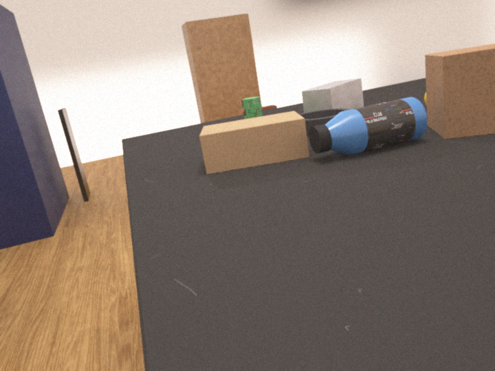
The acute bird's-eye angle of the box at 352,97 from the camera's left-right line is 52°.
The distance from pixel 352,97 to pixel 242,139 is 350mm.
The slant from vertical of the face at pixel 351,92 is 0°.
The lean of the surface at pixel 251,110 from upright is 0°.
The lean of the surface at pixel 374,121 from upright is 27°.
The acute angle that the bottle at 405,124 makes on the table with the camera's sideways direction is 16°.
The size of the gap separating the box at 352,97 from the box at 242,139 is 167mm.
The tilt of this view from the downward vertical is 73°.
